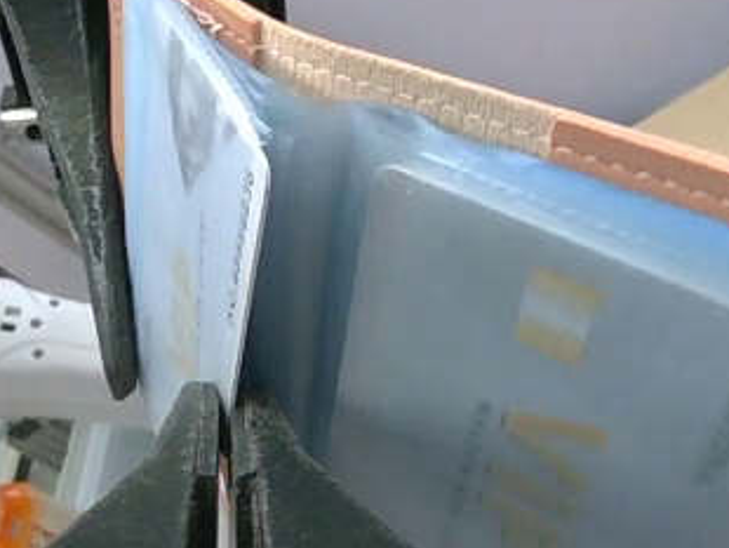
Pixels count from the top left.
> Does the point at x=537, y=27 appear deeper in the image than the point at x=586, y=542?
Yes.
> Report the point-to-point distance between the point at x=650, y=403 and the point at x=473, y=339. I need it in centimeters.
Around 2.2cm.
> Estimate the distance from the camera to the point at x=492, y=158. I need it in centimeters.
Around 11.1cm.
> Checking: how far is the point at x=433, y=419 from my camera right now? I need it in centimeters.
Around 12.7cm.
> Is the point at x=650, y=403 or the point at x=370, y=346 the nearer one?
The point at x=650, y=403.
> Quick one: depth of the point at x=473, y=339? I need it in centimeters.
Around 11.7cm.
